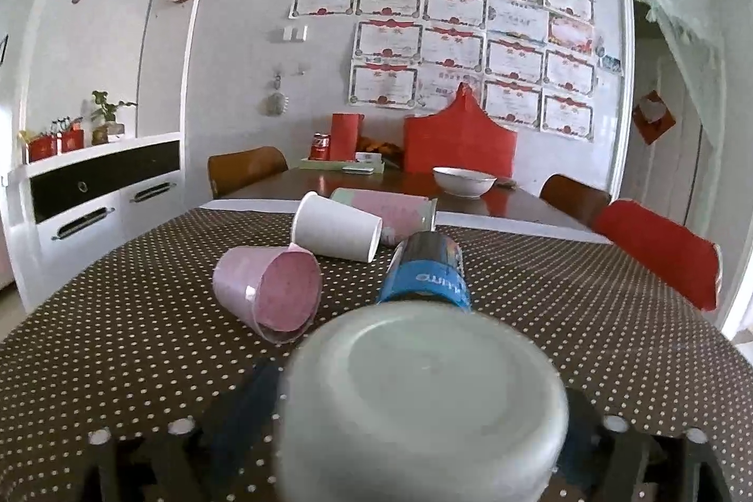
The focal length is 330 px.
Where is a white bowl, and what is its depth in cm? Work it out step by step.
Pixel: (459, 182)
Edge pixels: (434, 178), (491, 187)
Span in the image = √((491 - 434)² + (187 - 178)²) = 58 px
Actual span ≈ 15.0 cm
Distance from the camera = focal length · actual span / span in the image = 330 · 15.0 / 58 = 85.3 cm
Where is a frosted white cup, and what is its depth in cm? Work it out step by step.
Pixel: (327, 228)
Edge pixels: (295, 214), (376, 247)
Span in the image = √((376 - 295)² + (247 - 214)²) = 87 px
Actual span ≈ 9.7 cm
Distance from the camera = focal length · actual span / span in the image = 330 · 9.7 / 87 = 36.8 cm
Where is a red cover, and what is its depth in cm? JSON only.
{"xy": [456, 137], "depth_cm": 110.3}
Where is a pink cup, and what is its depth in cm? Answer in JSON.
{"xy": [268, 288], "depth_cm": 20.9}
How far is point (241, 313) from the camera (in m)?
0.21
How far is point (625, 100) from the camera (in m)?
1.16
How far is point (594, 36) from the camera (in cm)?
104.2
